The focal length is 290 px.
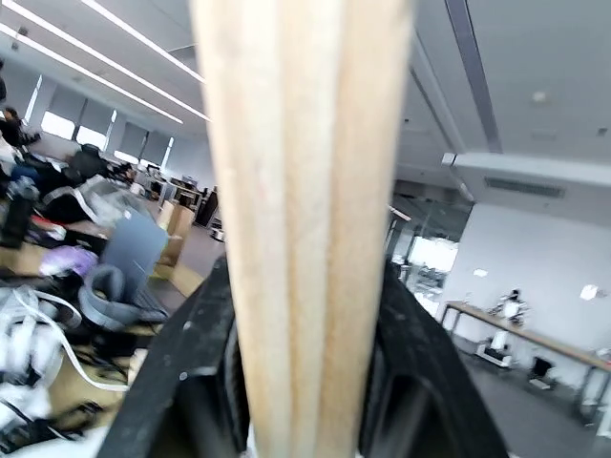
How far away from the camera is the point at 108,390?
526mm

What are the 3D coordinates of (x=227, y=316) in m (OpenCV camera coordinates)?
(-0.016, 0.017, 0.062)

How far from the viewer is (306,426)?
65 mm

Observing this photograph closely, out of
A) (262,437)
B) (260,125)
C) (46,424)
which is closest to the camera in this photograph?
(260,125)

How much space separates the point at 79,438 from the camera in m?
0.406

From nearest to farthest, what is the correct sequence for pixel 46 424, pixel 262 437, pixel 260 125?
pixel 260 125, pixel 262 437, pixel 46 424

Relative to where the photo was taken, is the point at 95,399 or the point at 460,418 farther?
the point at 95,399

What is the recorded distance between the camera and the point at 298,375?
6.0 centimetres

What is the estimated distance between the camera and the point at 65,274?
804 mm

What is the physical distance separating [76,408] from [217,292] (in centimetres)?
58.2

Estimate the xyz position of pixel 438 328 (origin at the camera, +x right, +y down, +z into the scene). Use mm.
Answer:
(29, 19, 61)

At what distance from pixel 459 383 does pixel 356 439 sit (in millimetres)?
28

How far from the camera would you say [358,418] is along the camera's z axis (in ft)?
0.209

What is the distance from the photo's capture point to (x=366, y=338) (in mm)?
59

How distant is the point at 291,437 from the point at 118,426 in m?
0.036

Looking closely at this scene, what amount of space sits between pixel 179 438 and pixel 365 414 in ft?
0.122

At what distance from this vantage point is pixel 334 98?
44 millimetres

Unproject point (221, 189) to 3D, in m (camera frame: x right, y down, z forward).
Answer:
(-0.015, -0.009, 0.051)

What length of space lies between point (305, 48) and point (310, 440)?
0.256ft

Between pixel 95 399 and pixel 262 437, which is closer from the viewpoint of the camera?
pixel 262 437

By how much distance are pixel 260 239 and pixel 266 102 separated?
22 millimetres

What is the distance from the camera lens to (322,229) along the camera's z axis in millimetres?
51

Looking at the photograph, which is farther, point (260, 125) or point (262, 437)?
point (262, 437)
